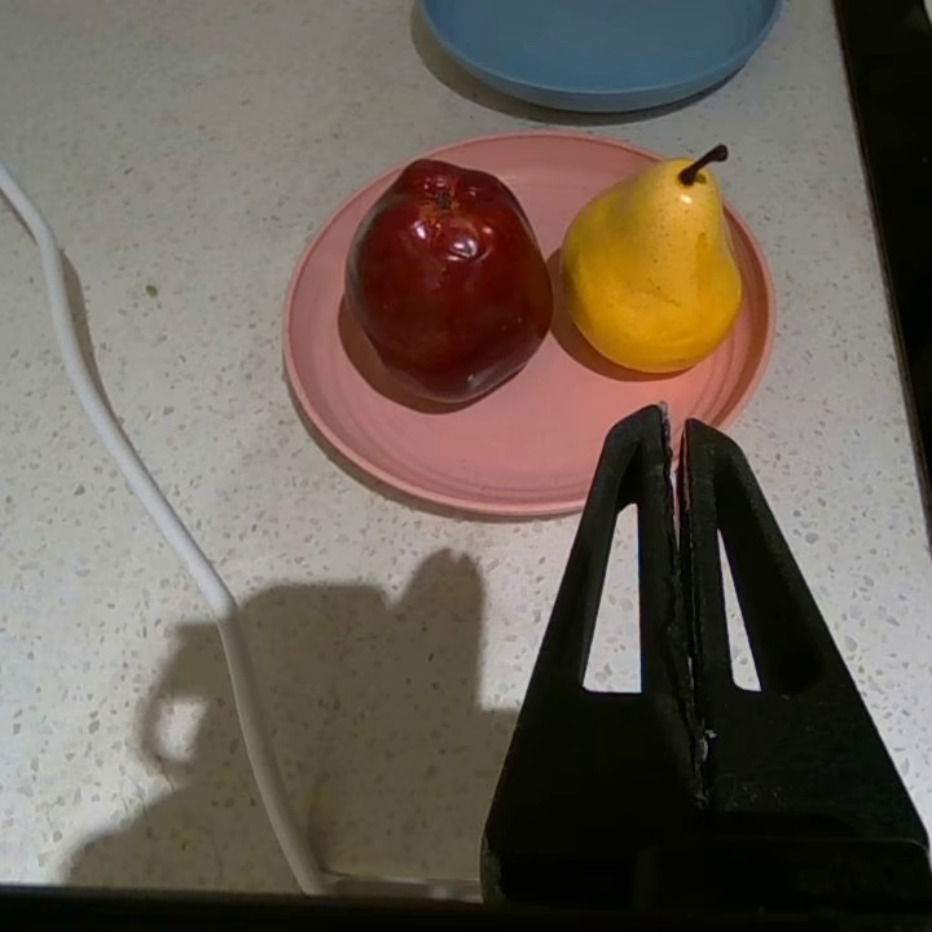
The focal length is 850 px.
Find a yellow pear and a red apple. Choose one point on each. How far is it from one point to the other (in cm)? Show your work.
Yellow pear: pixel (654, 264), depth ≈ 28.6 cm
Red apple: pixel (448, 295), depth ≈ 27.2 cm
Difference in the image plane ≈ 6.9 cm
Depth difference = 28.6 − 27.2 = 1.4 cm
Distance = √(difference in the image plane² + depth difference²) = √(6.9² + 1.4²) = 7.0 cm
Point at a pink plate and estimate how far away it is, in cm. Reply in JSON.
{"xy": [528, 452], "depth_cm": 31.7}
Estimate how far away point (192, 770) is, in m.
0.26
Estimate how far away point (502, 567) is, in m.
0.30
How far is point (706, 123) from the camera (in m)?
0.43
